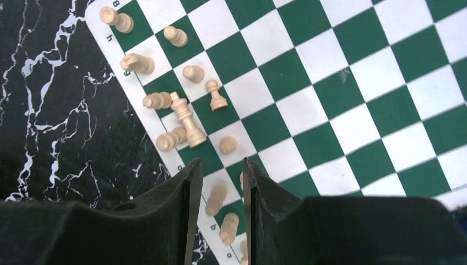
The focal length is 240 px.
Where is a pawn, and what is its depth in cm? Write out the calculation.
Position in the image: (218, 100)
Edge pixels: (210, 79), (220, 108)
Span in the image = √((220 - 210)² + (108 - 79)²) = 31 px
True span ≈ 2.9 cm
Distance from the camera = focal length × true span / span in the image = 240 × 2.9 / 31 = 22.5 cm
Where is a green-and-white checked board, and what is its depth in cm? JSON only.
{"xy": [339, 72], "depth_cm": 21.5}
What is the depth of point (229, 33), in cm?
22.1
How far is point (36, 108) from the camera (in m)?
0.261
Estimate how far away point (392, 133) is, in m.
0.219
